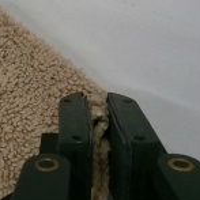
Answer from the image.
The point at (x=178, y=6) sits 141 millimetres from the camera.
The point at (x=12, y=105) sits 98 millimetres from the camera.
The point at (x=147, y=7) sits 144 millimetres from the camera.
